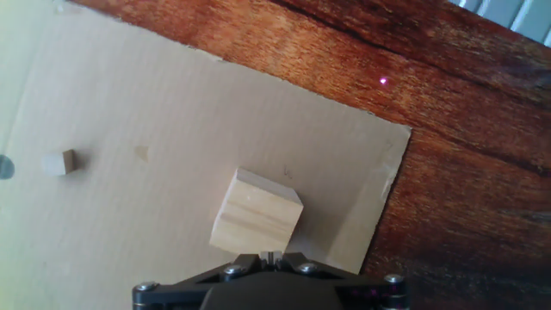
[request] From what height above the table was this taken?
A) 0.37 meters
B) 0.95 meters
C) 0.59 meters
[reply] A)
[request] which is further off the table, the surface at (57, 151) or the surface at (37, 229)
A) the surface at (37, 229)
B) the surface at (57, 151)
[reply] B)
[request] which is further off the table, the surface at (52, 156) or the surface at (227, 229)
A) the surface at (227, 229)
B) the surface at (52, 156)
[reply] A)
